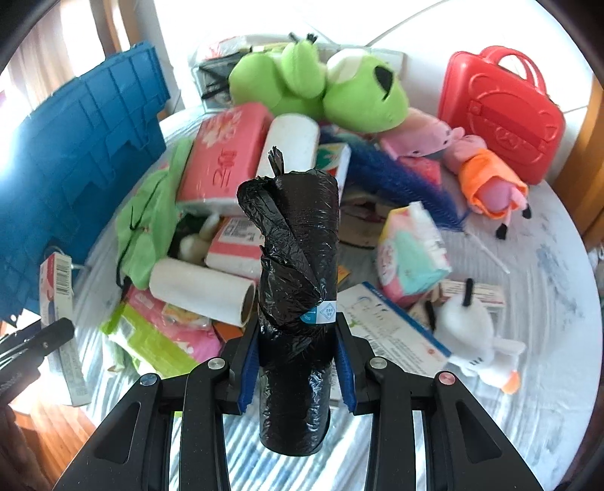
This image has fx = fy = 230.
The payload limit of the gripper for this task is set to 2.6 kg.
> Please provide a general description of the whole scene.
A round, light-coloured table is crowded with plush toys, packets, boxes and rolls. A dark two-fingered gripper in the foreground is positioned around an object wrapped in black plastic, and a blue crate-like object stands at the left.
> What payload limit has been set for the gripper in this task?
The payload limit has been set to 2.6 kg.
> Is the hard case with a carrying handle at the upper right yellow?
No, it is red.
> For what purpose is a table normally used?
Supporting objects on its surface.
> Tell me if the green plush frog @ column 321, row 87 is nearer to the camera than 13 inches.
yes
